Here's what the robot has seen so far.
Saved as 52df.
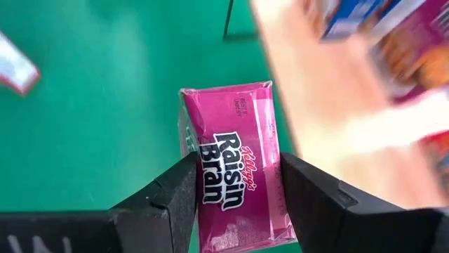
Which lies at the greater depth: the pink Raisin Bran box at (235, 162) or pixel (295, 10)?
pixel (295, 10)

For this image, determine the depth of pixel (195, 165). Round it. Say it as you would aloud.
nine centimetres

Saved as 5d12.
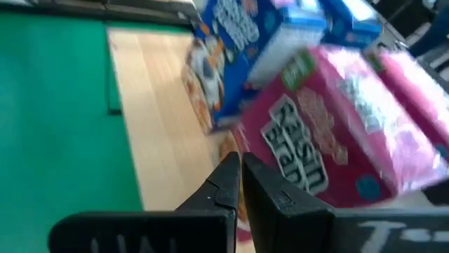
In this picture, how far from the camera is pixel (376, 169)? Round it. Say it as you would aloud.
eight centimetres

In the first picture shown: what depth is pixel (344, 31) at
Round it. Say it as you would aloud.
twenty-five centimetres

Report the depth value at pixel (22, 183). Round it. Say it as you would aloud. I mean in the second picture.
twenty-six centimetres

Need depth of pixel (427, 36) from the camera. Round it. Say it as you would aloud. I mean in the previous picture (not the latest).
twenty centimetres

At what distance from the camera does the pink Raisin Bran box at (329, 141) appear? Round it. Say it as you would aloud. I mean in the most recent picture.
ten centimetres

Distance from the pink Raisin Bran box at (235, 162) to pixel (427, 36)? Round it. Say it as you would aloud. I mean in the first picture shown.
twenty-three centimetres

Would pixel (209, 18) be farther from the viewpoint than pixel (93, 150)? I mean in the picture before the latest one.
yep

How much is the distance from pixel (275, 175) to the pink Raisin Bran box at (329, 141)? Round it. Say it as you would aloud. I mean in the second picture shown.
four centimetres

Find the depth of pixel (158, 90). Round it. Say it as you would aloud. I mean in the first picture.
thirty-seven centimetres

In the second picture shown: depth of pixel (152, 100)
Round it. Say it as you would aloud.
twenty centimetres

